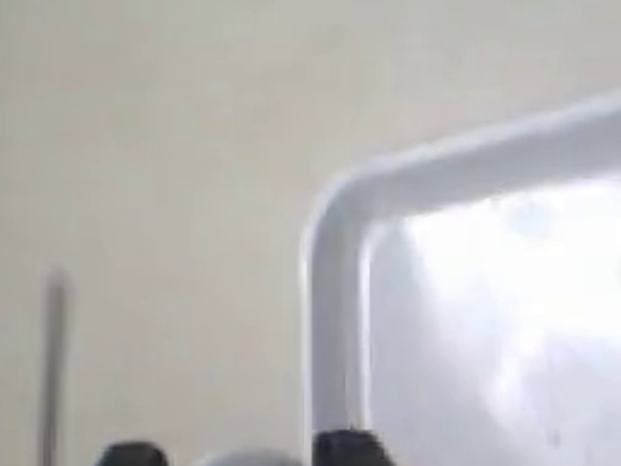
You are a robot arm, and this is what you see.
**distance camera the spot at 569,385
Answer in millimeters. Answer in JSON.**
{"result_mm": 286}

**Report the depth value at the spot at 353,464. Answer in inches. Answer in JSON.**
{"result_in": 4.3}

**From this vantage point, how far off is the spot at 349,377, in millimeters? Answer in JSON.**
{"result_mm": 351}

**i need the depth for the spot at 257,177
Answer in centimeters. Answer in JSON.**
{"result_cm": 40.8}

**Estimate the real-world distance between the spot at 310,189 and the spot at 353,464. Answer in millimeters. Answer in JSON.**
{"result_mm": 276}

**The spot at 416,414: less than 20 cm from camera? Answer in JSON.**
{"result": false}

